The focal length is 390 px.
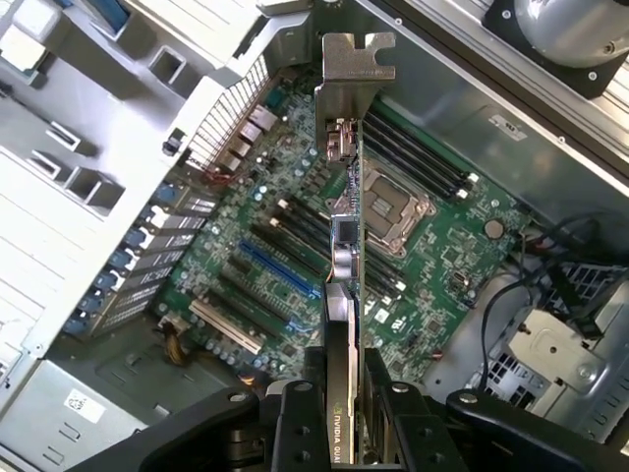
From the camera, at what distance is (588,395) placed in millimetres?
336

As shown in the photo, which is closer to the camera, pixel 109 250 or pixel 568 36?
pixel 109 250

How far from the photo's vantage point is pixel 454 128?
0.363 m

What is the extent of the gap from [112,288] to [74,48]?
0.662ft

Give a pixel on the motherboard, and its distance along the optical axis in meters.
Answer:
(442, 257), 0.414 meters

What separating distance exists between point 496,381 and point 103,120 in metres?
0.509

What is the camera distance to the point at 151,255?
1.069 feet

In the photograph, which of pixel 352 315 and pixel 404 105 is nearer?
pixel 352 315

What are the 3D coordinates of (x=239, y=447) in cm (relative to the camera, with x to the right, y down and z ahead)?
(-2.0, 5.6, 10.4)

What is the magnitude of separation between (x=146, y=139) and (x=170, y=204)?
0.543ft

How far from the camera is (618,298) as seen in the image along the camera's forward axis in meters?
0.340

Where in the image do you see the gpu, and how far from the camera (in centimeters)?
(345, 246), 17.2 centimeters

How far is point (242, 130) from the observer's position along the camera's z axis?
1.244ft

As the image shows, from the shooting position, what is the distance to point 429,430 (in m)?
0.090

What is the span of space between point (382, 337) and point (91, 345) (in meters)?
0.275

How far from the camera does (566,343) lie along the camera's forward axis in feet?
1.105

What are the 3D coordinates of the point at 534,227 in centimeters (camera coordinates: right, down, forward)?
(23.8, -1.4, 41.8)

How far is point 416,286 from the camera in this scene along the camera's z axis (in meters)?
0.414

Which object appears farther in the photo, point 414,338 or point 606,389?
point 414,338
